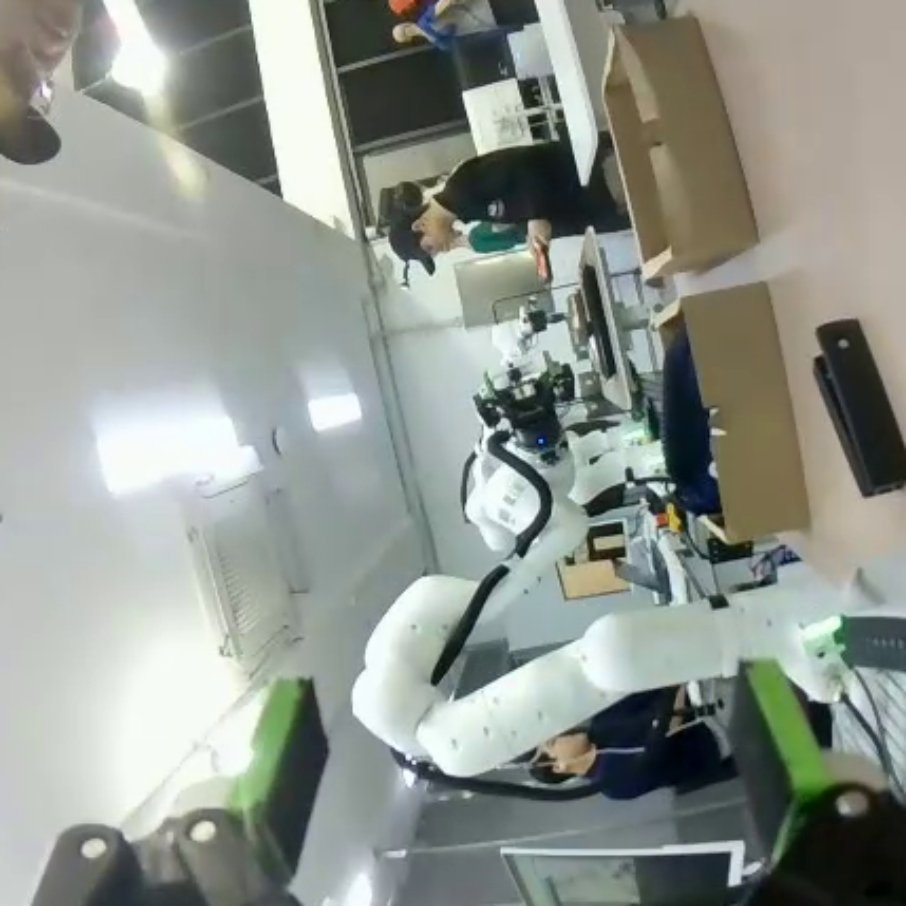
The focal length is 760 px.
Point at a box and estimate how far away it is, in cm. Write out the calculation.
Location: (733, 336)
Edge pixels: (708, 294), (759, 538)
Span in the image = sqrt((759 - 708)^2 + (538 - 294)^2) = 249 px
True span: about 23.5 cm
Distance = focal length * true span / span in the image = 760 * 23.5 / 249 = 71.7 cm
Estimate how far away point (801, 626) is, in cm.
92.4
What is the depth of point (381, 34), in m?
5.026
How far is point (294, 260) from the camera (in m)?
4.653
